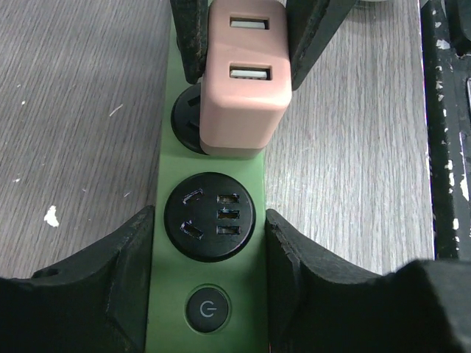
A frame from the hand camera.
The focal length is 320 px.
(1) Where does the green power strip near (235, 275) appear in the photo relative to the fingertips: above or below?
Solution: below
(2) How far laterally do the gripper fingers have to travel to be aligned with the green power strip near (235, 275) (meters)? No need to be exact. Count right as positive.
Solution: 0.01
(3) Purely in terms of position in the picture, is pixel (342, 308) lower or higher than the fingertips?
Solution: lower
